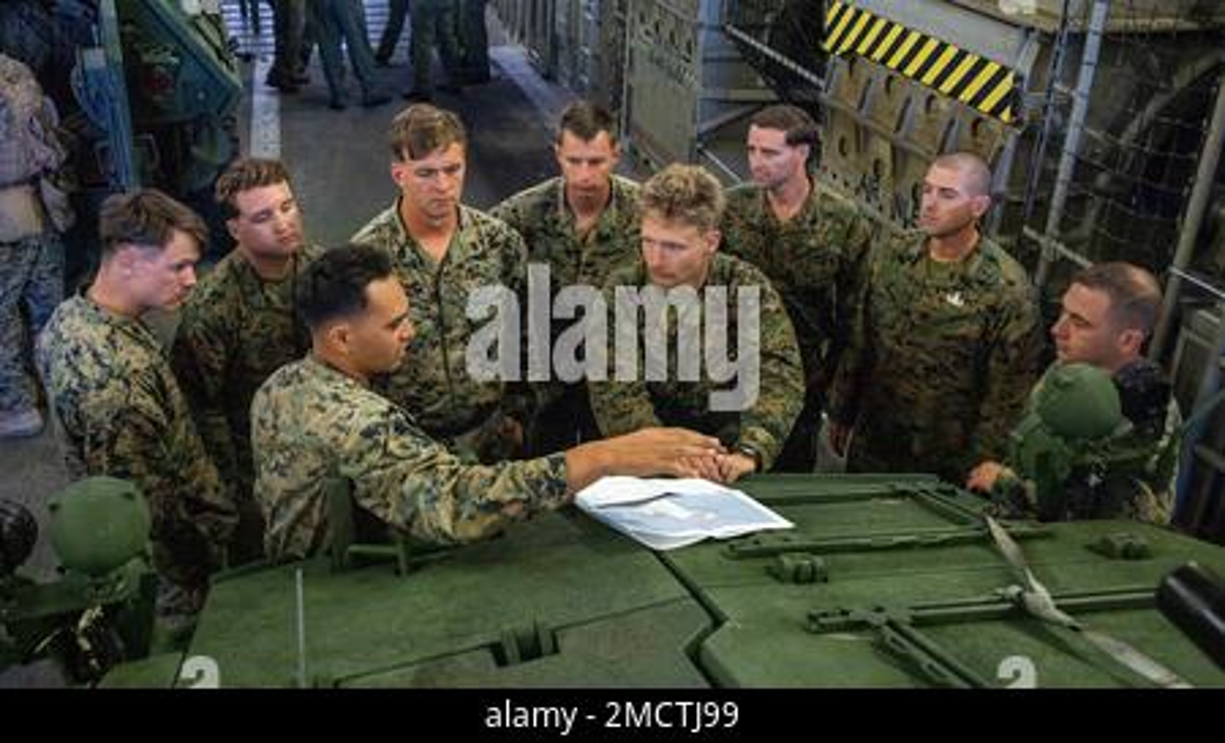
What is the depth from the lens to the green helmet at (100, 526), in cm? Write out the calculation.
Opposite edges: (48, 526), (151, 526)
Actual span across the line of sight ≈ 17.4 cm
Apparent span = 151 − 48 = 103 px
Focal length ≈ 1100 px
Depth = focal length × actual span / apparent span = 1100 × 17.4 / 103 = 185.8 cm
